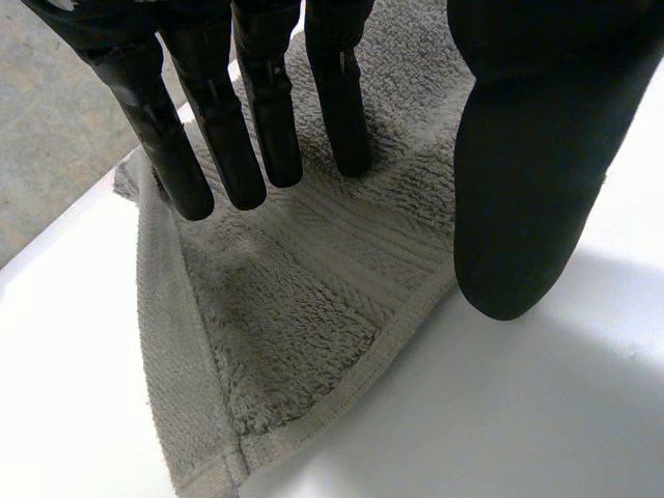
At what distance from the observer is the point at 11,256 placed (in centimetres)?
56.8

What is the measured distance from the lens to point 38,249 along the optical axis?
20.24 inches

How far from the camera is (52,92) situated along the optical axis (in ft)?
1.78

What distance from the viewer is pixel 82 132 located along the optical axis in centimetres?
57.3

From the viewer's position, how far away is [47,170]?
1.848ft

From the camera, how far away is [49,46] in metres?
0.53

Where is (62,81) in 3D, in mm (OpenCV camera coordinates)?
(-365, -231, 544)

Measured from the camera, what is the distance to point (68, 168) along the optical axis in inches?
22.68

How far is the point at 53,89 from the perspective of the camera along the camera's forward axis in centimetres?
54.2

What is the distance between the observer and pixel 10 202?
0.55 metres
